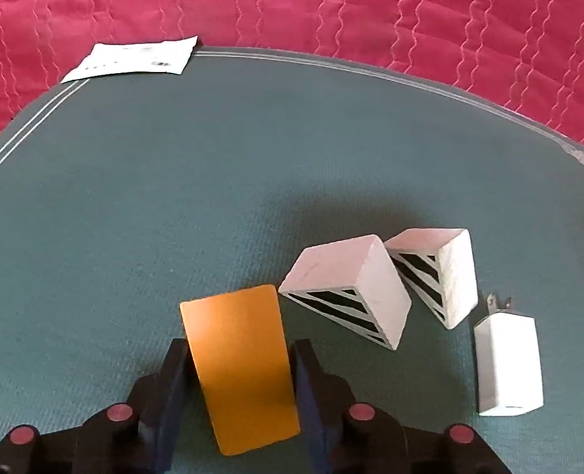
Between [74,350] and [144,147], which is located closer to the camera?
[74,350]

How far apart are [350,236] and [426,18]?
0.359m

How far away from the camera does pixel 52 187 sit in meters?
0.176

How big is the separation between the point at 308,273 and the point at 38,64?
0.516 metres

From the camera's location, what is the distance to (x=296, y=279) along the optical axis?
5.82 inches

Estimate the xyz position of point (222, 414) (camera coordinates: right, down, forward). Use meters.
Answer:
(-0.021, 0.057, 0.096)

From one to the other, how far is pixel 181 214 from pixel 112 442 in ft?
0.433

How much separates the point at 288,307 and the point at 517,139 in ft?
1.204

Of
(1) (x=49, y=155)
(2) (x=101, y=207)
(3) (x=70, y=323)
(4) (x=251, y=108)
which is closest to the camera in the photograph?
(3) (x=70, y=323)

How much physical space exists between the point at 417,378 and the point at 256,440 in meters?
0.072

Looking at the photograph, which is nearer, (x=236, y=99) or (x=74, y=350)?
(x=74, y=350)

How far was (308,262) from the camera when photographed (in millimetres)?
153

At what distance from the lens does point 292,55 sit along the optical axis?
14.68 inches

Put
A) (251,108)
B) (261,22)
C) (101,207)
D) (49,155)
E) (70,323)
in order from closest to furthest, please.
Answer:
1. (70,323)
2. (101,207)
3. (49,155)
4. (251,108)
5. (261,22)

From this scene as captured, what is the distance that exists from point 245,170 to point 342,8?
0.967ft

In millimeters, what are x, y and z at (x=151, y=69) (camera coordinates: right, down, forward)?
(-142, -181, 304)

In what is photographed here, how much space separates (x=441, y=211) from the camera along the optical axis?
0.207 meters

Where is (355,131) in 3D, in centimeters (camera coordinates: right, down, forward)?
(5.2, -8.4, 25.9)

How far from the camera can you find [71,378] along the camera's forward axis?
0.105 m

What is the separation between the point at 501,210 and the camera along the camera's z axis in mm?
222

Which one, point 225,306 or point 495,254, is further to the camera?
point 495,254

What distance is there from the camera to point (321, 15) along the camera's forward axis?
353 millimetres

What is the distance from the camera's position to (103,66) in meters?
0.309
